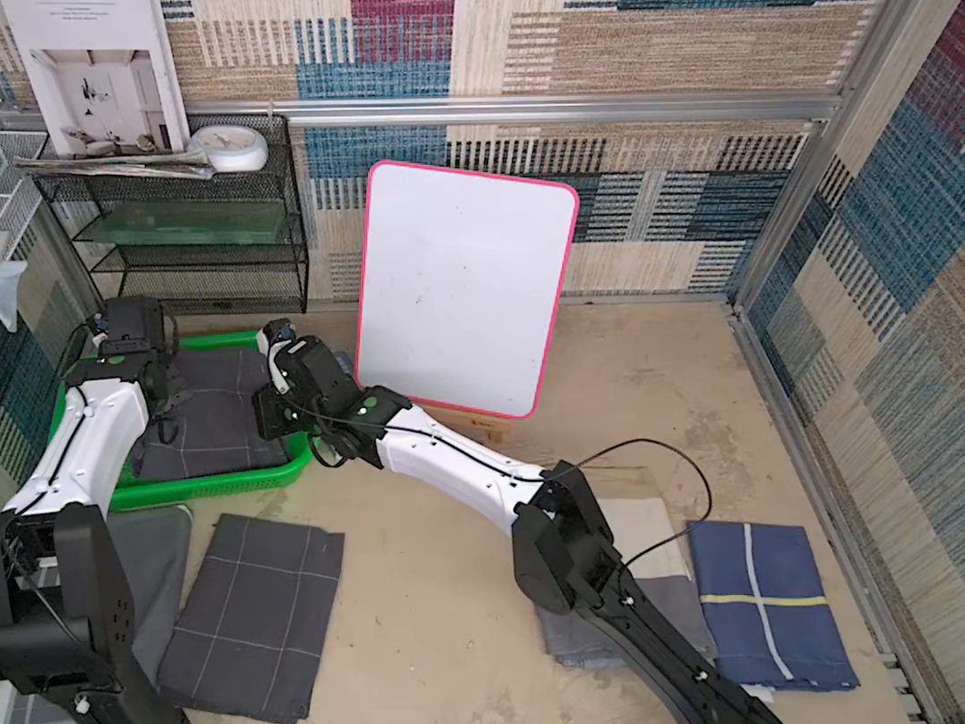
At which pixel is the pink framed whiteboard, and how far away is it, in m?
(492, 286), 0.954 m
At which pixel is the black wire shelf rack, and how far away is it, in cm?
(230, 240), 95.3 cm
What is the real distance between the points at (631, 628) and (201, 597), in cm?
54.0
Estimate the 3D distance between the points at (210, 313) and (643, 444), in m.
0.85
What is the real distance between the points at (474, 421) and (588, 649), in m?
0.34
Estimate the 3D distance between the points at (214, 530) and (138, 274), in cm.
51.6
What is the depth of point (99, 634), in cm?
47.2
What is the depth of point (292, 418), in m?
0.84
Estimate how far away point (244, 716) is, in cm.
79.8
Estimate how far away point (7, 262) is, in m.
0.81
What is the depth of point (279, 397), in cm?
86.2
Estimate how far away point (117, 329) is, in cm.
71.4
